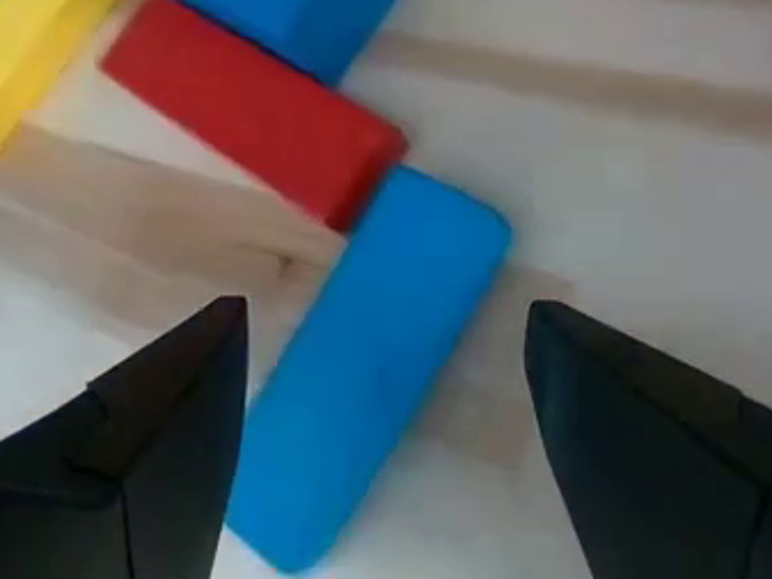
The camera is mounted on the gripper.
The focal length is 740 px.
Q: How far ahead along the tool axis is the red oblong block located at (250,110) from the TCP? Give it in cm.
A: Approximately 5.8 centimetres.
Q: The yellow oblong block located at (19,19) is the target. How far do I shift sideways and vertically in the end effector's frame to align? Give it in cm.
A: Left: 9.0 centimetres; up: 3.4 centimetres.
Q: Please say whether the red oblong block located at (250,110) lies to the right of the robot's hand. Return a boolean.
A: False
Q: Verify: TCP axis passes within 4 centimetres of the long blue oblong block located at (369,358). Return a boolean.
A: True
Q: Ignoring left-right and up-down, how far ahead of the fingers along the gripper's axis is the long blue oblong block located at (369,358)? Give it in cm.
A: Approximately 1.9 centimetres.
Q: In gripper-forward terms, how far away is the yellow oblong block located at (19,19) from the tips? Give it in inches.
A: Approximately 4.0 inches.
